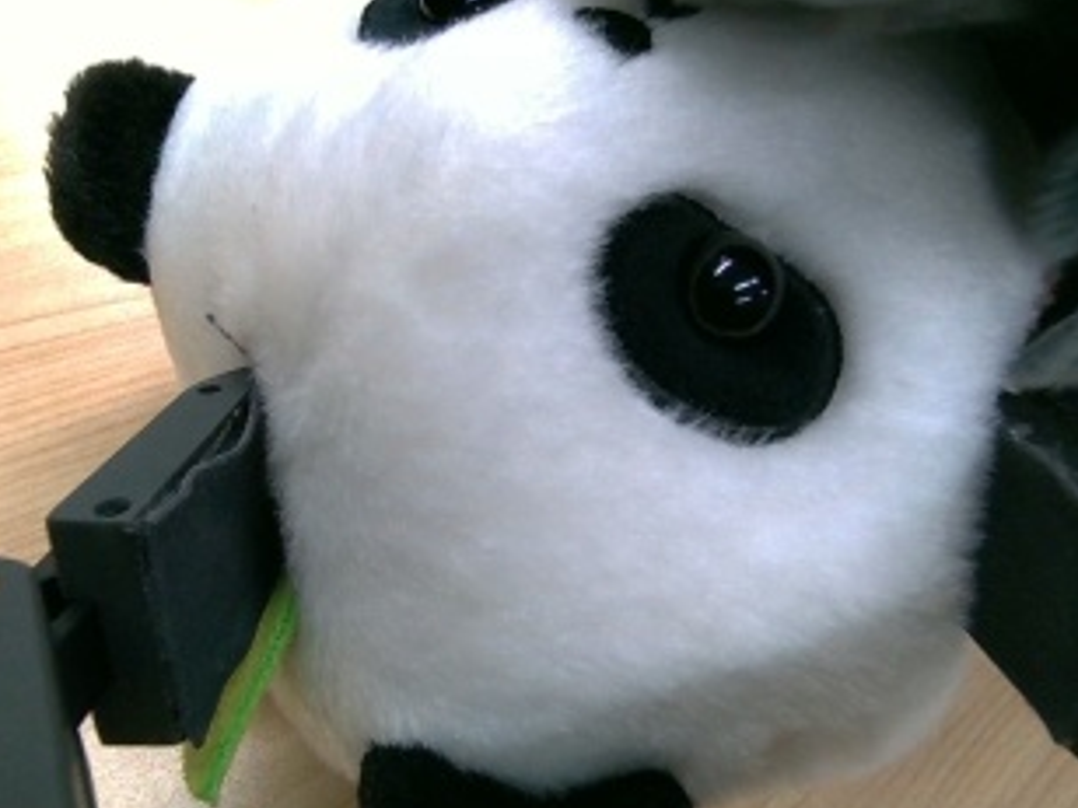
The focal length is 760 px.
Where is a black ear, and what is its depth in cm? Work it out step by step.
Position in the image: (110, 127)
Endpoints: (88, 258), (130, 59)
Size in the image = sqrt((130 - 88)**2 + (258 - 59)**2) = 203 px
True size ~ 2.9 cm
Distance = focal length * true size / size in the image = 760 * 2.9 / 203 = 10.9 cm
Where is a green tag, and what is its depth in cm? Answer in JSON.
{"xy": [281, 606], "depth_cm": 8.8}
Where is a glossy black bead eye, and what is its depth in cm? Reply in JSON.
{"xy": [736, 292], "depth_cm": 7.0}
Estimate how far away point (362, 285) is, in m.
0.084
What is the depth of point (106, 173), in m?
0.102
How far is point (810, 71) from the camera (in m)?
0.079
